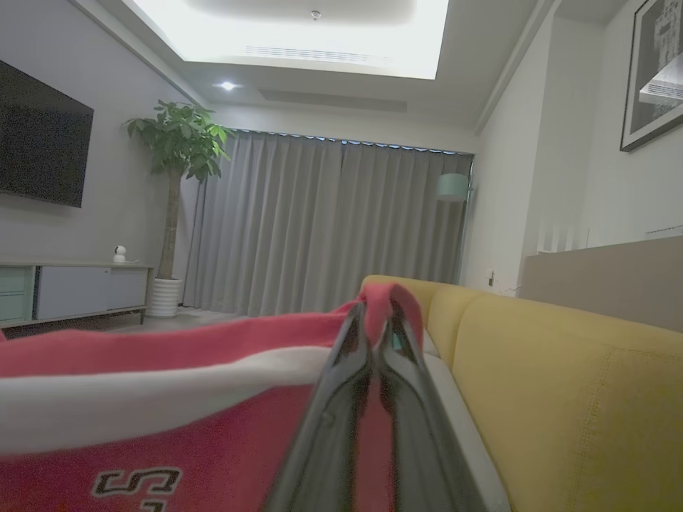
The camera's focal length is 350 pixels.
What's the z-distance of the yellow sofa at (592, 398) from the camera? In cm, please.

about 48.9 cm

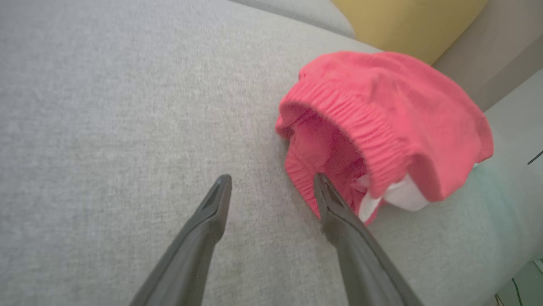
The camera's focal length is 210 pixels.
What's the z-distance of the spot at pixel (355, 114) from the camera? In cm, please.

about 8.7 cm

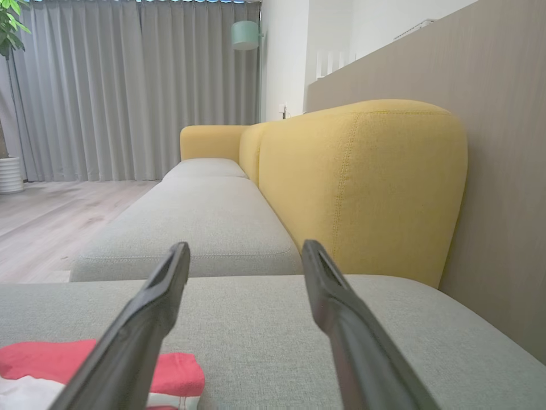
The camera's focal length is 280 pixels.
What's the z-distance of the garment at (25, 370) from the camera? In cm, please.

about 18.6 cm

